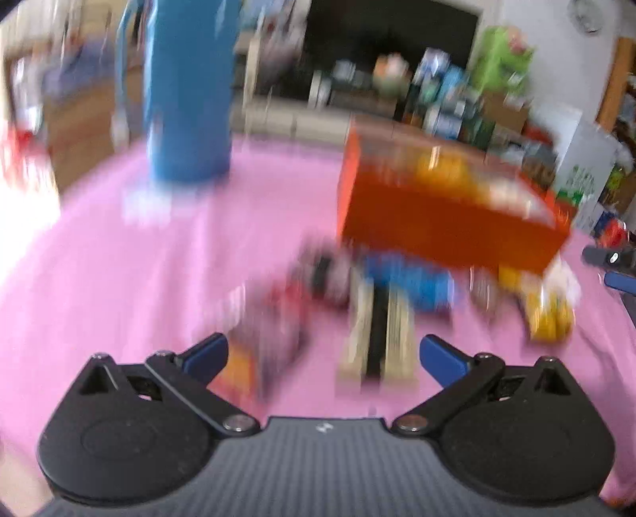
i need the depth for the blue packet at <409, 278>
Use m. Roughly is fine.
It's about 0.25 metres away.

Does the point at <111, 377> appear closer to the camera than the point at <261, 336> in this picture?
Yes

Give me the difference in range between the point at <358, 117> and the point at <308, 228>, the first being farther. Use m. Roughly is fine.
Roughly 1.07 metres farther from the camera.

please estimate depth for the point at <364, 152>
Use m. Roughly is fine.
About 0.40 metres.

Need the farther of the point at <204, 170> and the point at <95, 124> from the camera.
The point at <95, 124> is further.

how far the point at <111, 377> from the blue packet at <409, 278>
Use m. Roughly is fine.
Close to 0.23 metres.

